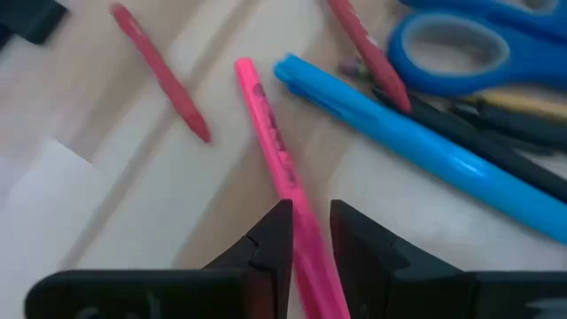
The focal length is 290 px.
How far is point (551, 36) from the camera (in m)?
0.12
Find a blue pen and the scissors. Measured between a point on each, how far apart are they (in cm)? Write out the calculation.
Blue pen: at (441, 158), depth ≈ 11.0 cm
Scissors: at (512, 35), depth ≈ 11.7 cm
Gap in the image plane ≈ 6.1 cm
Depth gap = 11.7 - 11.0 = 0.7 cm
Distance = sqrt(gap in the image plane^2 + depth gap^2) = sqrt(6.1^2 + 0.7^2) = 6.1 cm
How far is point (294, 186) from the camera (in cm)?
11.7
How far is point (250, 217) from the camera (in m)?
0.12
